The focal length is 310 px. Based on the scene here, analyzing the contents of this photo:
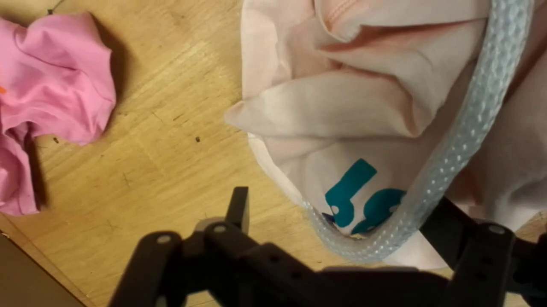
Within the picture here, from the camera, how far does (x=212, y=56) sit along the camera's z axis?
22.9 centimetres

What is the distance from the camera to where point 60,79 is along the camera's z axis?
243 millimetres

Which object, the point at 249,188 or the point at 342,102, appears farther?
the point at 249,188

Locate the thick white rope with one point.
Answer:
(474,115)

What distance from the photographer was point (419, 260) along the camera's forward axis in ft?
0.564

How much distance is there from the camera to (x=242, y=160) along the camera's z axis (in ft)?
0.860

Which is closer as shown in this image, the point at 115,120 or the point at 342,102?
the point at 342,102

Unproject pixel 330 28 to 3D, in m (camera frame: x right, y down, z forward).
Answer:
(0.023, -0.053, 0.131)

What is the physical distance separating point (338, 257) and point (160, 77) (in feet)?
0.711

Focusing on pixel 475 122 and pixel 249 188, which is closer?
pixel 475 122

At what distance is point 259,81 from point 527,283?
176 mm

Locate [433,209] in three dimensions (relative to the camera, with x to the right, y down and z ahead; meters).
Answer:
(0.072, 0.025, 0.142)

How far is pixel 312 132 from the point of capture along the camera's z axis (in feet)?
0.501

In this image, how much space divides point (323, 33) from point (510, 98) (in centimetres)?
7.8

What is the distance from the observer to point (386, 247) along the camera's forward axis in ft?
0.524

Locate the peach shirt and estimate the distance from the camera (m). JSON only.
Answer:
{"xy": [342, 107], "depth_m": 0.139}

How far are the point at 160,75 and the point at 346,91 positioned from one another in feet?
0.543

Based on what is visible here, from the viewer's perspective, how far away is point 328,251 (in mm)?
285

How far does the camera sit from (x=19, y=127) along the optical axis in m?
0.274
